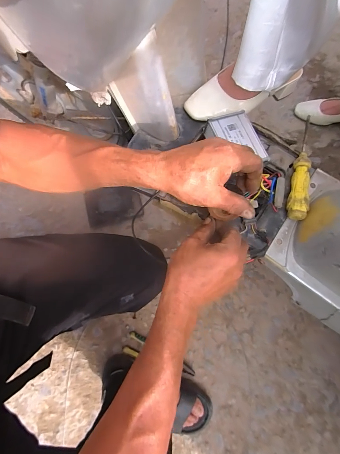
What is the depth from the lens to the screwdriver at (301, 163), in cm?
39.4
